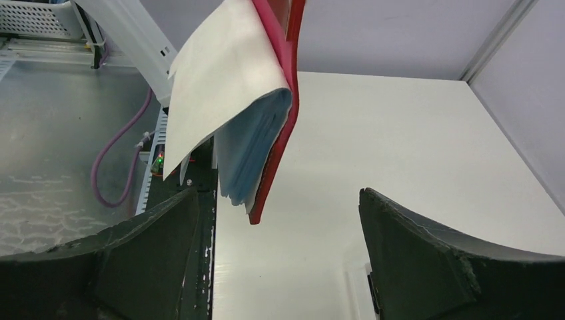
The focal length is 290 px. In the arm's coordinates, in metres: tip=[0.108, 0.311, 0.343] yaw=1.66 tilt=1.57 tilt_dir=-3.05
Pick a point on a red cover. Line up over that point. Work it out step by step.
Red cover: at (275, 156)
Going straight down, the gripper lands at: (278, 193)
Offset right in the image ≈ -0.005 m
Offset up in the image ≈ -0.004 m
Image right, in the arm's axes = (cos(yaw), sin(yaw)) = (cos(1.66), sin(1.66)) = (-0.089, 0.996)
Image up, in the arm's axes = (-sin(yaw), cos(yaw)) = (-0.996, -0.089)
Move = offset right · image right + offset up · image up = -0.005 · (-0.089, 0.996) + (-0.004) · (-0.996, -0.089) = (0.004, -0.005) m
Goal = tip + move = (0.108, 0.311) + (0.004, -0.005) = (0.112, 0.306) m
Length of the move = √(0.004² + (-0.005)²) = 0.006 m
Lined up before the move (within 0.02 m)? 0.006 < 0.02, so yes
